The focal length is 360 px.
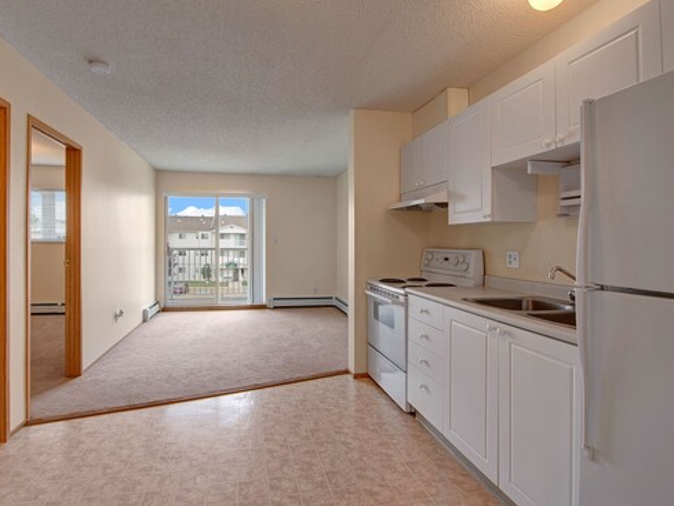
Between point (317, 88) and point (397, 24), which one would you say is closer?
point (397, 24)

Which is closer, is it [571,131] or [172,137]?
[571,131]

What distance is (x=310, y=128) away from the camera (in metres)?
3.89

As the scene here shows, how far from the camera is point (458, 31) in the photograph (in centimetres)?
214

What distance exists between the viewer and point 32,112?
2340 mm

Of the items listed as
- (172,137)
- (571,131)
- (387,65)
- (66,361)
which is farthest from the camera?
(172,137)

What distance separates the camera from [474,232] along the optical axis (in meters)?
2.99

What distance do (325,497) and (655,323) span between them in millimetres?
1557

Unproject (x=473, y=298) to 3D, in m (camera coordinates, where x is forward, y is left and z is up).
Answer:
(2.21, -0.80, -0.26)

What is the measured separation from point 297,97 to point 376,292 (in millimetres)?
1811

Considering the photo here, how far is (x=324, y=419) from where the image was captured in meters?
2.57

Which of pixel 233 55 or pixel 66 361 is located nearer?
pixel 233 55

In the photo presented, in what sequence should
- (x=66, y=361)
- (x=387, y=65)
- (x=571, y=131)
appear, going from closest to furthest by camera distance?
(x=571, y=131), (x=387, y=65), (x=66, y=361)

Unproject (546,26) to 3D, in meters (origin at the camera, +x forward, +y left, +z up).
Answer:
(2.16, -1.22, 1.33)

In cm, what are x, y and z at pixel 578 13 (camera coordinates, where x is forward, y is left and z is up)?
(204, -132, 133)

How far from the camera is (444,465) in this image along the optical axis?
2.12 meters

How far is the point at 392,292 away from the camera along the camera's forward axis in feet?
9.26

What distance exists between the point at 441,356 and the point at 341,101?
224 centimetres

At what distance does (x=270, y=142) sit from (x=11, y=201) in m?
2.78

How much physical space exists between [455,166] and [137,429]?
9.36 ft

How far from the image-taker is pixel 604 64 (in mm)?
1580

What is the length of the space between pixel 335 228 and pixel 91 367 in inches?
177

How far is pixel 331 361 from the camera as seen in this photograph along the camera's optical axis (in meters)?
3.78
